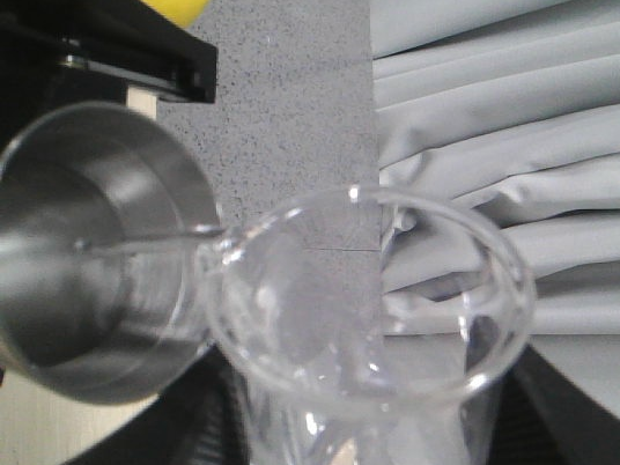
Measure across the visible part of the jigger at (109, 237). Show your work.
True span ≈ 4.6 cm
Opposite edges: (109, 104), (109, 401)
Span in the image = 401 − 104 = 297 px
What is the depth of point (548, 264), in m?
0.497
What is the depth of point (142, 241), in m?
0.107
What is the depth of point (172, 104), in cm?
32.2
